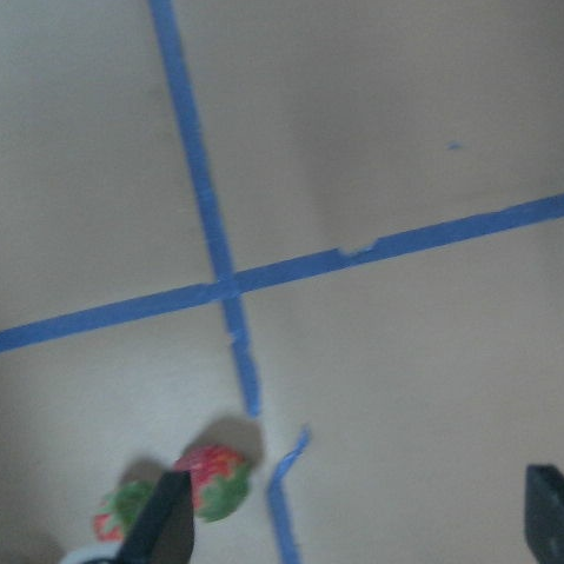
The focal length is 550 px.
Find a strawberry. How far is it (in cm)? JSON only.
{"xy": [219, 470], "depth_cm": 23.5}
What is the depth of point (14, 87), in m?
0.242
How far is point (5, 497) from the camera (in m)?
0.271
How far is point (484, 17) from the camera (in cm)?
23.0
